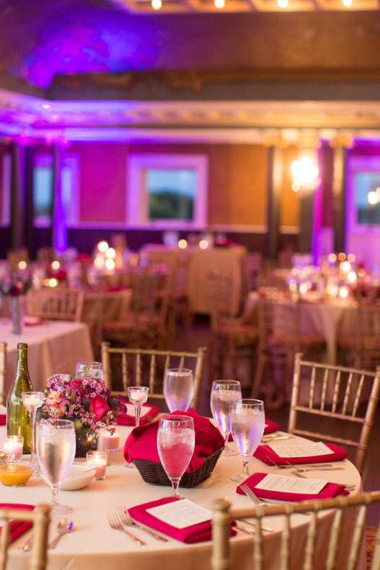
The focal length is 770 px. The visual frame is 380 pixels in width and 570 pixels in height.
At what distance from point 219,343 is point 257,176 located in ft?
26.7

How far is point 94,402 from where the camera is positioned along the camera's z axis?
207cm

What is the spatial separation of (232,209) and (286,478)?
13113mm

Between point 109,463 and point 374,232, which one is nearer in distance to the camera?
point 109,463

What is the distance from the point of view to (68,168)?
15.5 m

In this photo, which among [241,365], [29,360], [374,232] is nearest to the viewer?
[29,360]

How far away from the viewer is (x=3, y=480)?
6.29ft

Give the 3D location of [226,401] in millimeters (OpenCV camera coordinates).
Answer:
(99, 320, 2121)

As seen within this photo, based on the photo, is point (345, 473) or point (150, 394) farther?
point (150, 394)

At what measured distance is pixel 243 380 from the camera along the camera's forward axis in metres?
7.24

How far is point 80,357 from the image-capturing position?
16.1ft

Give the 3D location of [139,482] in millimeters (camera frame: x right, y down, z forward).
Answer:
(-129, 509, 1988)

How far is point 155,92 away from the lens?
1224cm

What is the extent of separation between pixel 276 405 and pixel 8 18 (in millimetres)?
6210

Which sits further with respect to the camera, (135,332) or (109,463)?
(135,332)

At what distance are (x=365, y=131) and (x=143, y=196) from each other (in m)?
4.79

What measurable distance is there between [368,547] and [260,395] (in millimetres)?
4250

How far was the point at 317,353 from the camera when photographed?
6804mm

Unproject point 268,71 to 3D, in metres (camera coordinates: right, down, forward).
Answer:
(1.19, -3.24, 11.85)

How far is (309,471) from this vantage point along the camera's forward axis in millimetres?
2130

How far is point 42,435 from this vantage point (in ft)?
5.28

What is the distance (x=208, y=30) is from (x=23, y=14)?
2478 mm

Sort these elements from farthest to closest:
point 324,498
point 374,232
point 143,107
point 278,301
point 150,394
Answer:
1. point 374,232
2. point 143,107
3. point 278,301
4. point 150,394
5. point 324,498
